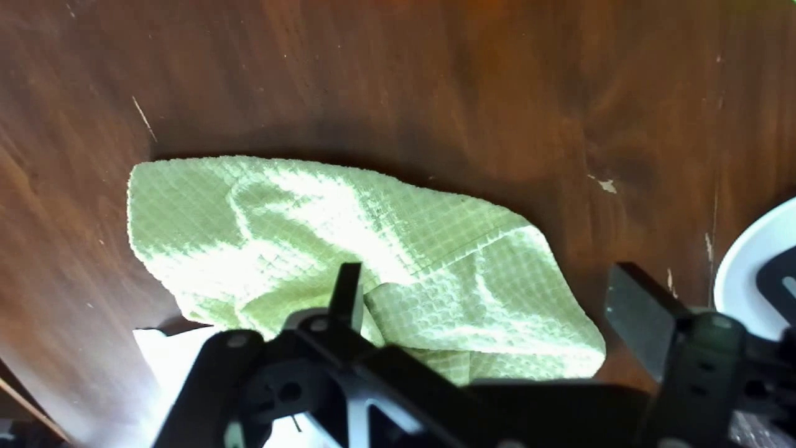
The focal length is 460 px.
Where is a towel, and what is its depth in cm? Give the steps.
Pixel: (348, 230)
Endpoints: (127, 210), (589, 318)
Span in pixels = √((589 - 127)² + (318 - 210)²) = 474 px
Physical span ≈ 36.4 cm
Depth = focal length × physical span / span in pixels = 460 × 36.4 / 474 = 35.3 cm
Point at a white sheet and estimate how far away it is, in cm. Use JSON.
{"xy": [177, 358], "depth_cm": 48.2}
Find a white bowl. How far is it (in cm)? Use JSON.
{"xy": [737, 274], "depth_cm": 31.0}
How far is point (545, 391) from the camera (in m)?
0.094
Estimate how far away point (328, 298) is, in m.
0.365
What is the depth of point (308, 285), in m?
0.367
